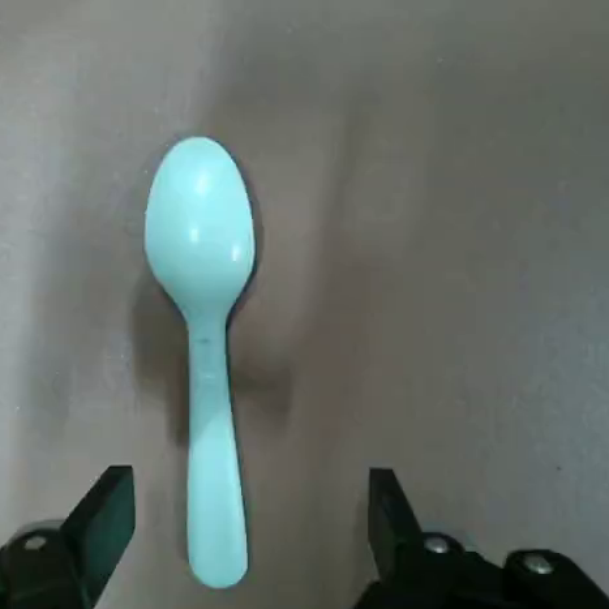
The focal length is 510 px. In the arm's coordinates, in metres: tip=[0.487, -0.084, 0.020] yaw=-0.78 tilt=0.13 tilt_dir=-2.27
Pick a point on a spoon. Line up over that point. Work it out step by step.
Spoon: pixel (202, 248)
Spot straight below the gripper: (257, 446)
Gap right in the picture ≈ -0.014 m
Gap up in the picture ≈ 0.071 m
Picture right, in the arm's axes = (cos(yaw), sin(yaw)) = (cos(-0.78), sin(-0.78)) = (0.711, -0.703)
Picture up, in the arm's axes = (-sin(yaw), cos(yaw)) = (0.703, 0.711)
Move = gap right × picture right + gap up × picture up = -0.014 × (0.711, -0.703) + 0.071 × (0.703, 0.711) = (0.040, 0.060) m
Goal = tip + move = (0.487, -0.084) + (0.040, 0.060) = (0.527, -0.024) m
Distance to move = √(0.040² + 0.060²) = 0.072 m
Already lined up (within 0.02 m)? 0.072 ≥ 0.02, so no
